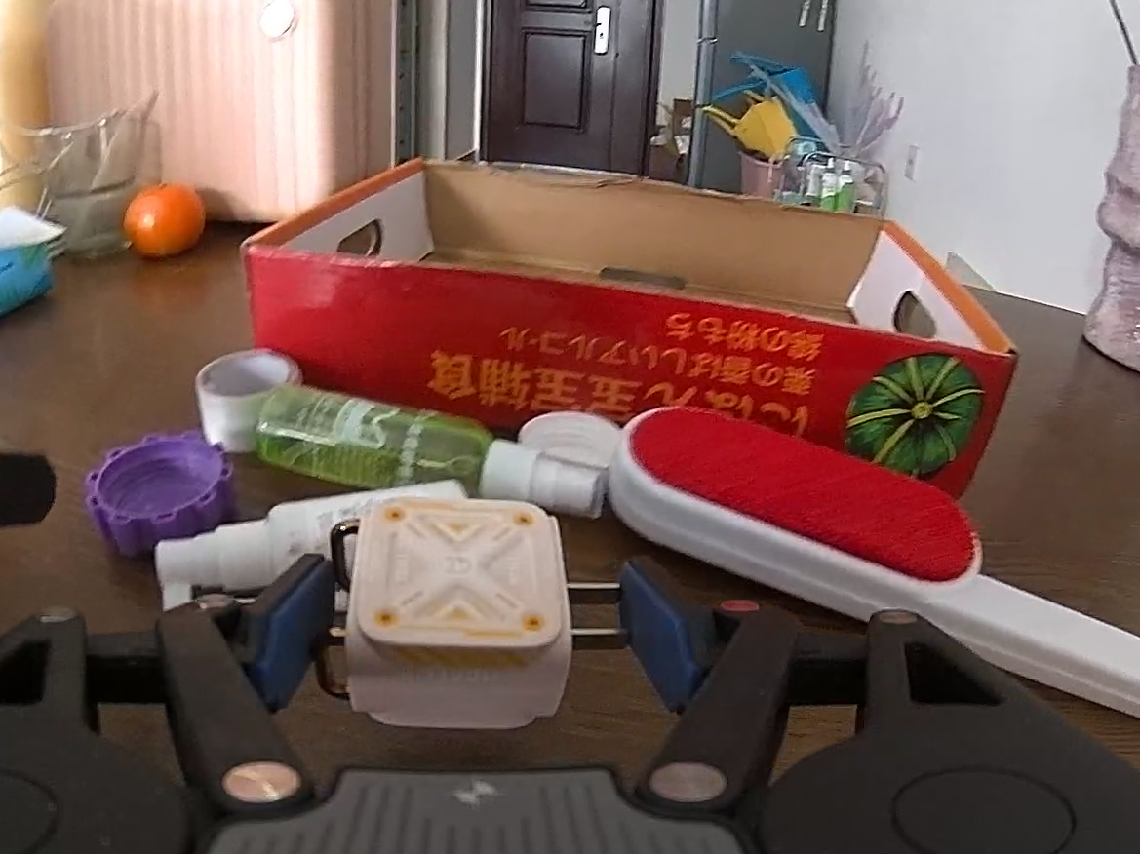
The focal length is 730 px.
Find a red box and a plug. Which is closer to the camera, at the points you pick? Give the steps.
Red box: at (623, 359), depth: about 27.4 cm
Plug: at (452, 617), depth: about 11.9 cm
Depths: 11.9 < 27.4
Closer to the camera: plug
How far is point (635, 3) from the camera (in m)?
4.056
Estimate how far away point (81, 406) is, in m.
0.317
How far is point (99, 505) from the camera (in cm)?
21.9
